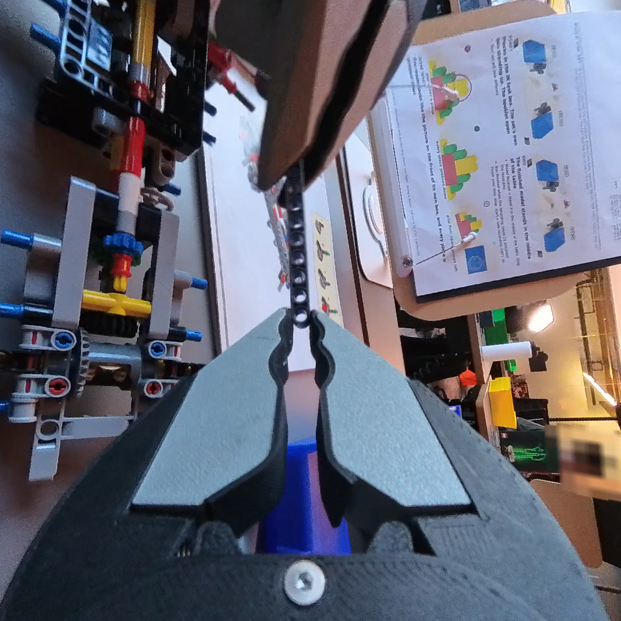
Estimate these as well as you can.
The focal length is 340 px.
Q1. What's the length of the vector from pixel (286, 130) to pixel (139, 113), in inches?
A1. Around 2.5 inches

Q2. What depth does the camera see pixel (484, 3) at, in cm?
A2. Around 224.2 centimeters

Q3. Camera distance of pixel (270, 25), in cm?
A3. Around 14.5 centimeters

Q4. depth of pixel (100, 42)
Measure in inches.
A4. Around 5.6 inches

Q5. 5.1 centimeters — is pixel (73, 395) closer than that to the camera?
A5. Nope

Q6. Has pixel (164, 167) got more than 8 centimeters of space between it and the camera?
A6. Yep

